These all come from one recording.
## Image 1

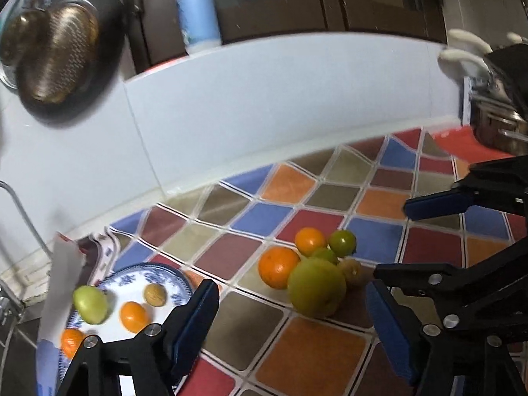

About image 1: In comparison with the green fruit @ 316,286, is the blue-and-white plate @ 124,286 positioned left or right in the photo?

Left

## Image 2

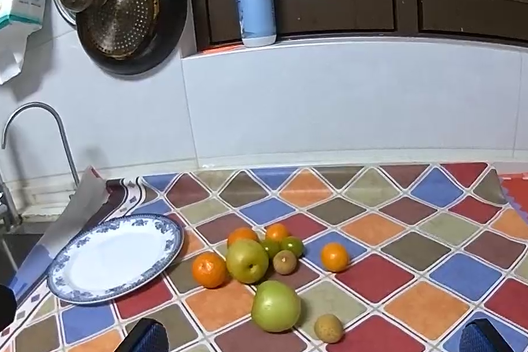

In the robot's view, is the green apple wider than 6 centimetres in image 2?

No

